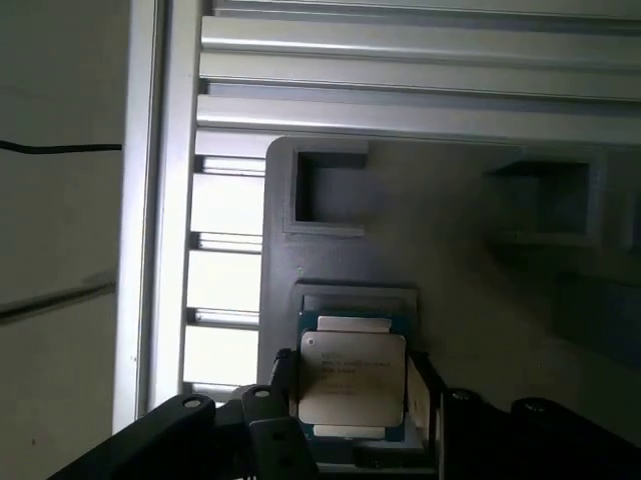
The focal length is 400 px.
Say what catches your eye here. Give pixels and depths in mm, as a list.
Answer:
- grey fixture plate (472, 330): 195 mm
- cpu (354, 364): 157 mm

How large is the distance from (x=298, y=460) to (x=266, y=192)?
0.138m

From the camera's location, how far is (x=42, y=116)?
1.023 meters

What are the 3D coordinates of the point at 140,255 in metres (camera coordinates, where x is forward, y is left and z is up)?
(0.204, 0.094, -0.006)

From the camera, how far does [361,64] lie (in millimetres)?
199

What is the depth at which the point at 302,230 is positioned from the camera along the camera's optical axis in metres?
0.159

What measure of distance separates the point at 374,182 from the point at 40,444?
1.317m

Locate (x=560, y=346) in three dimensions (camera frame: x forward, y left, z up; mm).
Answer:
(195, -119, -51)

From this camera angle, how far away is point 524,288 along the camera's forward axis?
0.194m

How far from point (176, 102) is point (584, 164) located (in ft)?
0.620

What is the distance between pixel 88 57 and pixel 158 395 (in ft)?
3.677

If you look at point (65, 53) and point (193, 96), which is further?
point (65, 53)

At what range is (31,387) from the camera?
3.454ft

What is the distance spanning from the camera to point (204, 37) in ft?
0.656

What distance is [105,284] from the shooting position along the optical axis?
1.027 metres

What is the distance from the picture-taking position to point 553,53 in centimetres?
19.5

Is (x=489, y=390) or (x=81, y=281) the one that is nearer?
(x=489, y=390)

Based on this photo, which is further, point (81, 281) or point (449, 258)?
point (81, 281)
